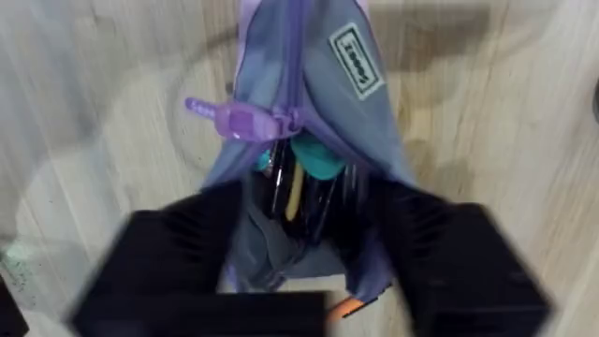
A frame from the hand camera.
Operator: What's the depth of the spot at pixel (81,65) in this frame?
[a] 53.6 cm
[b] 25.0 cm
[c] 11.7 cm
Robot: b
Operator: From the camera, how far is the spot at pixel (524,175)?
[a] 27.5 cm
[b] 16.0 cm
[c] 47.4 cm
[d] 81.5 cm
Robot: a
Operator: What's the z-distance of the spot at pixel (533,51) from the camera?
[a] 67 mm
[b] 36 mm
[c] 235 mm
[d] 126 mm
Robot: c
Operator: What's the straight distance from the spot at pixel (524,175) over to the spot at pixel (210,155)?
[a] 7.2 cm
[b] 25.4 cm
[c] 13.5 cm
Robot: b
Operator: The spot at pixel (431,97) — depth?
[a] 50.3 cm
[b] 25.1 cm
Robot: b
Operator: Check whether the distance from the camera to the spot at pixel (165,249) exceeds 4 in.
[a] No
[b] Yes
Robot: b
